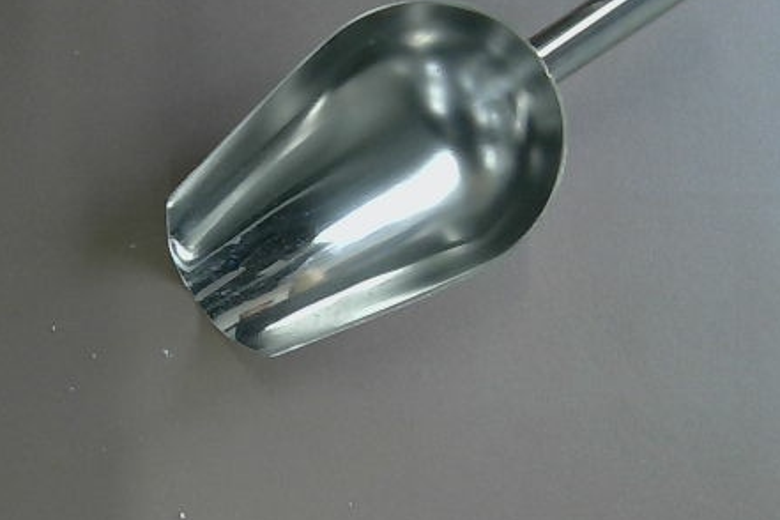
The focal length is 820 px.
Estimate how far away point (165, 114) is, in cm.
31.5
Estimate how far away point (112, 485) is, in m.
0.313
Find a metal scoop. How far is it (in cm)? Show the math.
Location: (375, 229)
Endpoints: (411, 1), (554, 186)
Size in the image = sqrt((554 - 411)**2 + (186 - 1)**2) = 234 px
Real size ~ 8.2 cm
Depth = focal length * real size / size in the image = 820 * 8.2 / 234 = 28.7 cm
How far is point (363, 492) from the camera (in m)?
0.318
